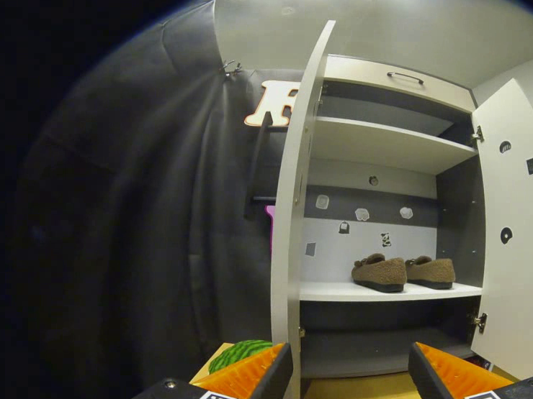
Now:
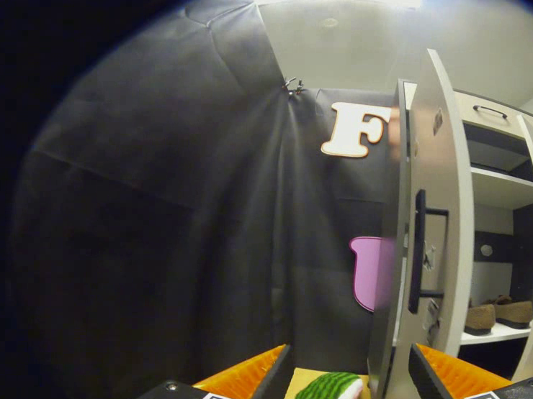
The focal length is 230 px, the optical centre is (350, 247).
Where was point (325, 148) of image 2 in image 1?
[248, 120]
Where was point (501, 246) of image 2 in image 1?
[423, 209]
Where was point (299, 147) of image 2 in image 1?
[227, 121]
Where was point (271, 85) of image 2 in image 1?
[207, 67]
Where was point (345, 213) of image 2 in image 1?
[263, 181]
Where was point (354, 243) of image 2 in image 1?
[269, 207]
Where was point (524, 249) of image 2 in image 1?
[448, 212]
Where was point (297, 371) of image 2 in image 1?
[223, 341]
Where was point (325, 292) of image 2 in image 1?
[243, 260]
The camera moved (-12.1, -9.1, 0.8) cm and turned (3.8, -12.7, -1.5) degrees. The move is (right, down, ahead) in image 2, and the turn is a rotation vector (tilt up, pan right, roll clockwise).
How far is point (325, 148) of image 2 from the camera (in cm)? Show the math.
Same point in image 1: (248, 120)
Lens distortion: too large to triangulate
Depth by eye ≈ 83.4 cm
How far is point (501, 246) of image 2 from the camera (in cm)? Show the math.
Same point in image 1: (423, 209)
Lens distortion: too large to triangulate
Depth by eye ≈ 71.6 cm
